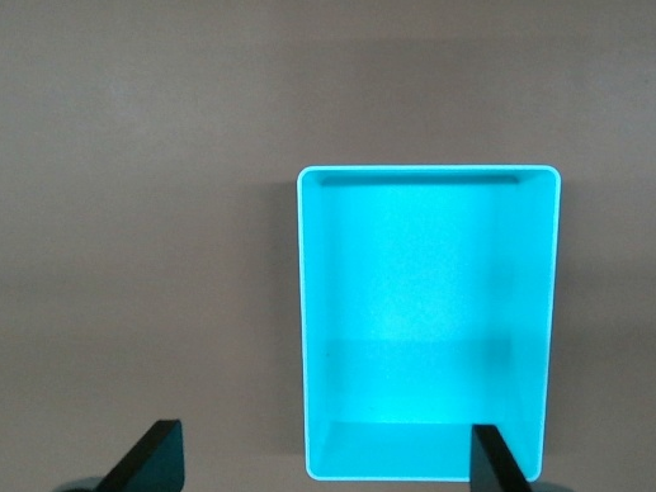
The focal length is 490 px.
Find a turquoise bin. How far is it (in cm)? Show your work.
Pixel: (426, 320)
Edge pixels: (428, 167), (430, 481)
Apparent span = √((430 − 428)² + (481 − 167)²) = 314 px
Physical span ≈ 33.1 cm
Depth = focal length × physical span ÷ apparent span = 490 × 33.1 ÷ 314 = 51.7 cm
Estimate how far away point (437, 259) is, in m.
0.558
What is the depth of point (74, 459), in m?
0.623
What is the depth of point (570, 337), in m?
0.571
